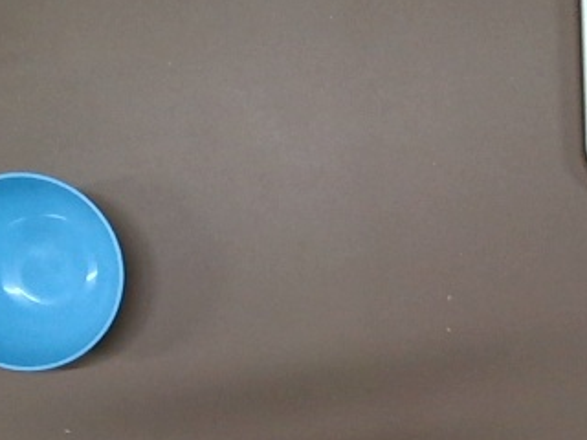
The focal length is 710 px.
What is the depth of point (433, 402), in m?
0.549
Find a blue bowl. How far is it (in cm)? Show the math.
Pixel: (26, 274)
Endpoints: (23, 173), (23, 369)
Size in the image = 369 - 173 = 196 px
True size ≈ 13.5 cm
Distance = focal length × true size / size in the image = 710 × 13.5 / 196 = 48.9 cm
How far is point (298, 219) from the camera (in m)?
0.531
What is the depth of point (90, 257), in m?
0.517
